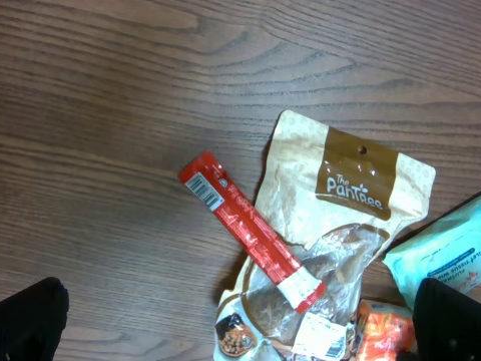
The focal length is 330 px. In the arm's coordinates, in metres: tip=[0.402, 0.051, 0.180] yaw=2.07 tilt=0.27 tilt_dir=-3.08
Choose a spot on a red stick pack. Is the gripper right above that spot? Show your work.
Red stick pack: at (204, 176)
Spot straight below the gripper: (210, 177)
Error right in the image ≈ -0.004 m
Error up in the image ≈ 0.000 m
Image right, in the arm's axes = (cos(yaw), sin(yaw)) = (cos(2.07), sin(2.07)) = (-0.479, 0.878)
Image up, in the arm's axes = (-sin(yaw), cos(yaw)) = (-0.878, -0.479)
Move = error right × image right + error up × image up = -0.004 × (-0.479, 0.878) + 0.000 × (-0.878, -0.479) = (0.002, -0.004) m
New position = tip + move = (0.402, 0.051) + (0.002, -0.004) = (0.404, 0.047) m
Distance to move = √(0.002² + (-0.004)²) = 0.004 m
Lined up (within 0.02 m)? 0.004 < 0.02, so yes
